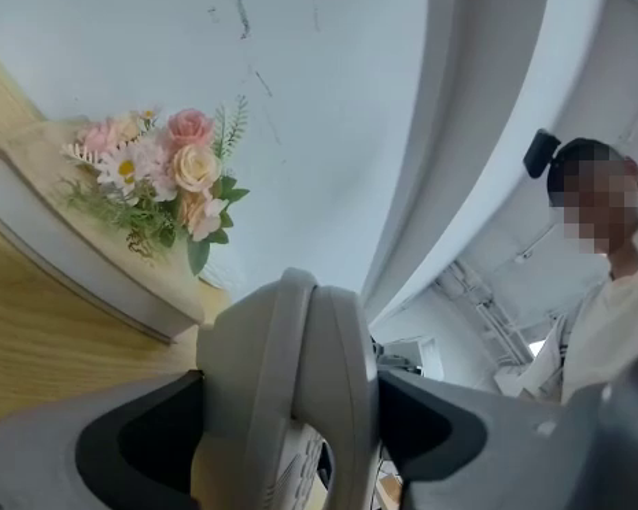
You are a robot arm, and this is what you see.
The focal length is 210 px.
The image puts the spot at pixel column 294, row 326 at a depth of 7.0 centimeters.
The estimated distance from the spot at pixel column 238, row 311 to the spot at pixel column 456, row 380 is 383.5 centimeters.
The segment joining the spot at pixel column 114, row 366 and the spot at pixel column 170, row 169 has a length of 15.9 centimeters.
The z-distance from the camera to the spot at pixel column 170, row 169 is 13.4 centimeters.
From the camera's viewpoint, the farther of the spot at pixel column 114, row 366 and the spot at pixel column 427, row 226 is the spot at pixel column 427, row 226.
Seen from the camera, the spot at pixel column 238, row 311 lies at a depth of 8.1 centimeters.
